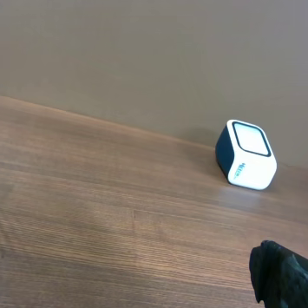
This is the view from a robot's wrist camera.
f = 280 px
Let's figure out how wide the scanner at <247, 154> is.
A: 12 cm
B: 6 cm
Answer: A
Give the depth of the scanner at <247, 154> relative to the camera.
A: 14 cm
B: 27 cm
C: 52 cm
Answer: C
